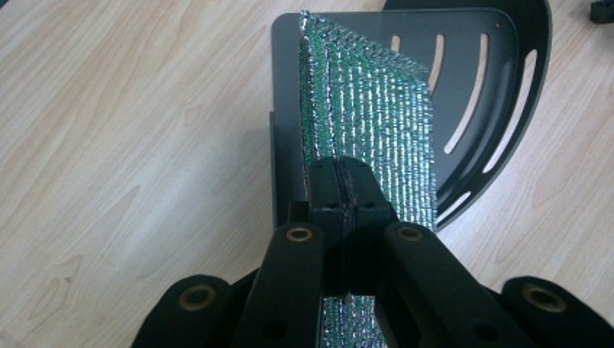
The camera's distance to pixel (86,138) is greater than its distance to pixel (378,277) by 7.2 inches.
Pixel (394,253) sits 2.7 inches from the camera.
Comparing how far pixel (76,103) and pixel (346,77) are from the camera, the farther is pixel (76,103).
